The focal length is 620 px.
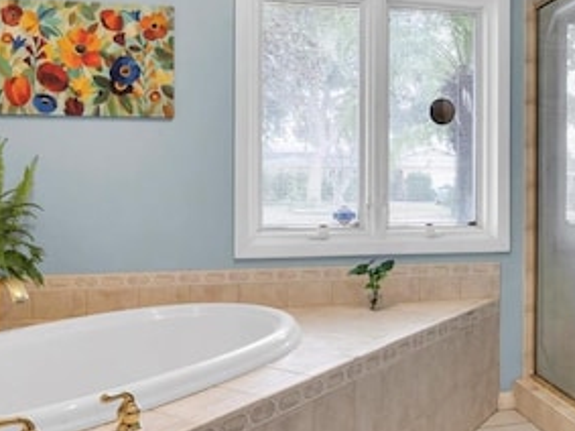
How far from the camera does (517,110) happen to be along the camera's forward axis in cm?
283

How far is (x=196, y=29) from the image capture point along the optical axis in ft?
8.89

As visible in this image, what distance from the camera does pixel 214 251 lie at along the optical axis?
2.78 metres

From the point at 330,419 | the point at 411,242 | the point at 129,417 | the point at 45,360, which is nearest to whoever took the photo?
the point at 129,417

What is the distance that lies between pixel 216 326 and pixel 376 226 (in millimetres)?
835

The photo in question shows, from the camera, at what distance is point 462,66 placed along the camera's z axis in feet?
9.59

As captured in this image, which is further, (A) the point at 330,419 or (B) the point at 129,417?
(A) the point at 330,419

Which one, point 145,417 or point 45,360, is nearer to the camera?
point 145,417

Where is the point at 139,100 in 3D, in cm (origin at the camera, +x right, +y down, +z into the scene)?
(-59, -48, 270)

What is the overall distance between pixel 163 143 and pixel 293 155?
1.83 ft

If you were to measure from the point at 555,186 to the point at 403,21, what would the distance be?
3.49ft

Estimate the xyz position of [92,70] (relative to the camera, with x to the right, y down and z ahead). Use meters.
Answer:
(-0.77, -0.60, 2.69)

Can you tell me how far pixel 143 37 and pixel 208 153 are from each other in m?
0.54

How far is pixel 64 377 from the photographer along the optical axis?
2.40m

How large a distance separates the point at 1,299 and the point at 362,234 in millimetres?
1445

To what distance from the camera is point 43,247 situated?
273 cm

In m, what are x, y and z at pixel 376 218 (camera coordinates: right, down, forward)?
(0.42, 0.01, 2.86)

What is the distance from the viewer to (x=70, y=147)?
2713 mm

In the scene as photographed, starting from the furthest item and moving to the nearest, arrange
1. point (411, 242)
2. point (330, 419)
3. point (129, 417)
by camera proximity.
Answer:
point (411, 242) > point (330, 419) > point (129, 417)

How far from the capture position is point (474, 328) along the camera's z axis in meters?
2.72

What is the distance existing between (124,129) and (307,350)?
1.25m

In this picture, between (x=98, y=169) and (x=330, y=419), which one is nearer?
(x=330, y=419)

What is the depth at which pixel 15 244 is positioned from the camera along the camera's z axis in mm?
2501
